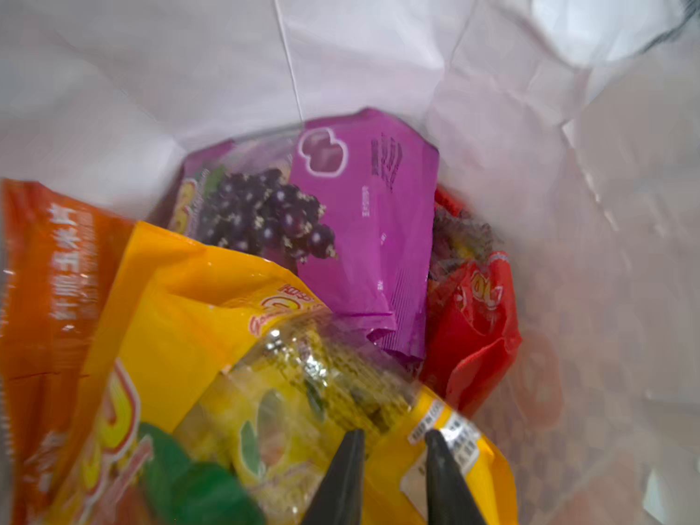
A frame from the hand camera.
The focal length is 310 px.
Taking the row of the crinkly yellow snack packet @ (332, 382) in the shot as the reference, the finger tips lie below it.
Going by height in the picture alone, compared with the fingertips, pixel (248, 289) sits higher.
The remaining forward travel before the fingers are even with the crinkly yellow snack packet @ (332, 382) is 1 cm.
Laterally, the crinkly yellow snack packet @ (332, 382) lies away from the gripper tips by 2 cm left.
